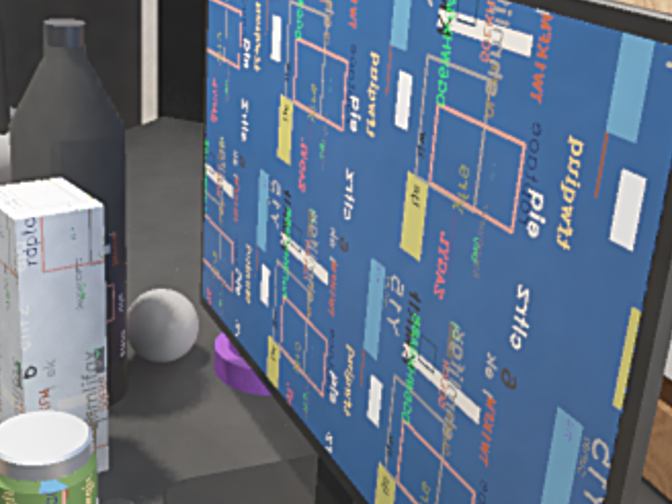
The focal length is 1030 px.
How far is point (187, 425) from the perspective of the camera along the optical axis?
842 mm

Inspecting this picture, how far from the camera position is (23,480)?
59.8 centimetres

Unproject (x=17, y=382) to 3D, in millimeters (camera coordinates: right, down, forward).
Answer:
(-222, 91, 714)

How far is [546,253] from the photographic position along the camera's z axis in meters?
0.424

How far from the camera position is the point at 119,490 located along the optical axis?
2.459ft

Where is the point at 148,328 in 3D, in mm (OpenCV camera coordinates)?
(-165, 68, 904)

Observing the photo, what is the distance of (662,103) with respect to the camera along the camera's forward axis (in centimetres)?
35.6

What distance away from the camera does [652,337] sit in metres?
0.372

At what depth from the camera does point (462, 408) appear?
0.496m

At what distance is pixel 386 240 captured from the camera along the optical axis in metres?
0.552

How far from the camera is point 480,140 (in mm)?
461
